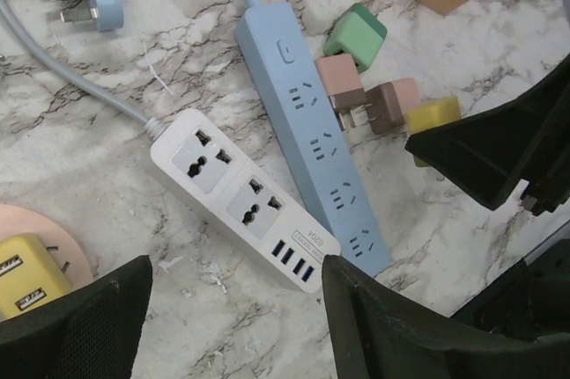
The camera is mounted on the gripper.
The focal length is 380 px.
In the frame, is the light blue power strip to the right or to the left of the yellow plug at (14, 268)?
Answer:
right
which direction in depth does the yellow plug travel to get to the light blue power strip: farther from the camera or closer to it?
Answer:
farther
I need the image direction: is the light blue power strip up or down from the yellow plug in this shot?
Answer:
up
